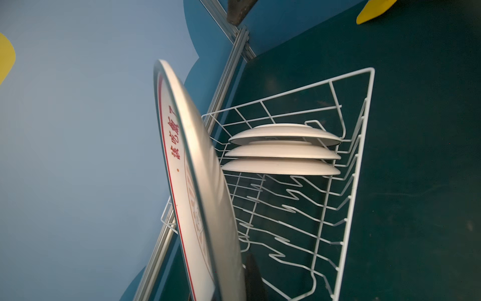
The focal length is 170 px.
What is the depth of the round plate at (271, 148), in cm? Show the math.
Physical size ≈ 13.7 cm
Edge pixels: (235, 148), (331, 150)
Size in the image = √((331 − 235)² + (150 − 148)²) = 96 px
Distance = focal length × physical size / size in the image = 170 × 13.7 / 96 = 24.3 cm
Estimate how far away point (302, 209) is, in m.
0.335
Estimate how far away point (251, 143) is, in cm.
25.7
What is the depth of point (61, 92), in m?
0.366
